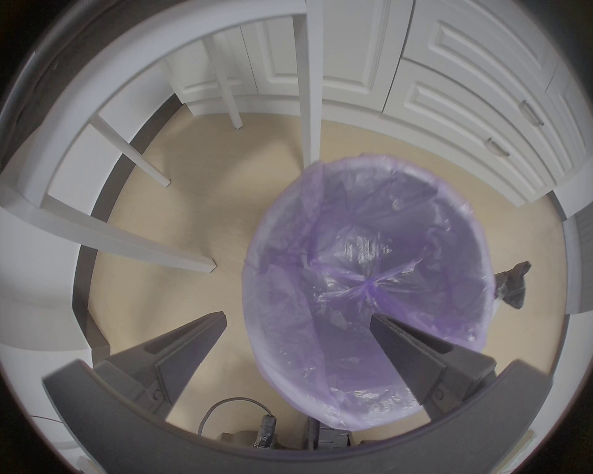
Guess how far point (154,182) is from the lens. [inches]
Point (154,182) sits about 18.4 in away.

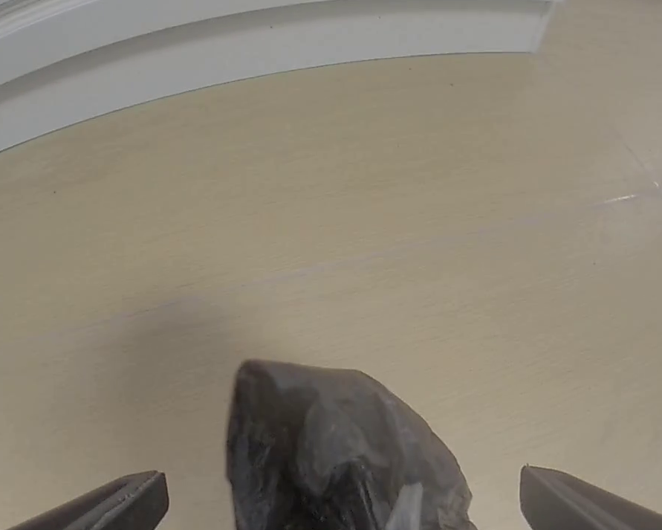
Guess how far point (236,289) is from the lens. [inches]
Point (236,289) sits about 10.5 in away.

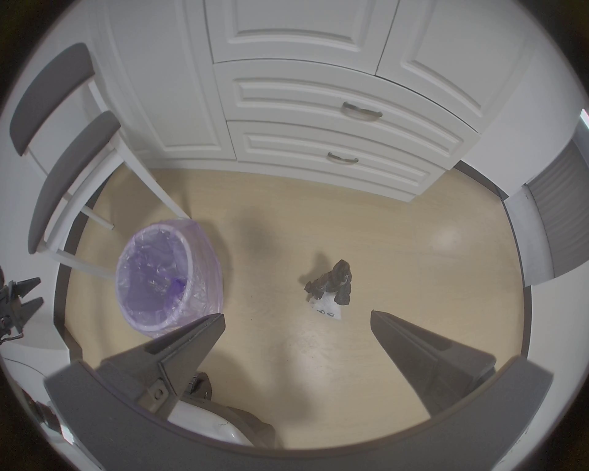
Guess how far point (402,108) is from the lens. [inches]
Point (402,108) sits about 11.7 in away.

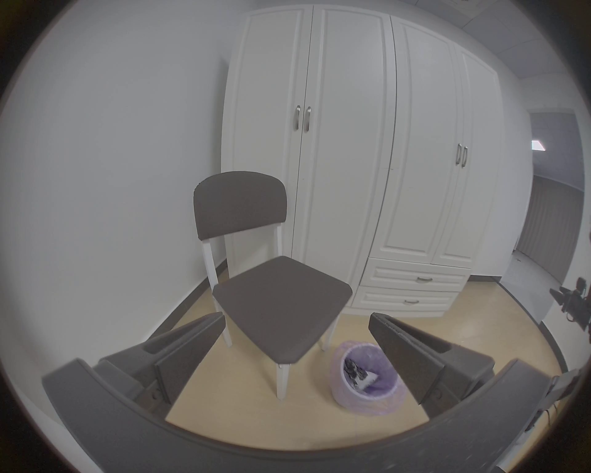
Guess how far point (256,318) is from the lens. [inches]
Point (256,318) sits about 15.8 in away.

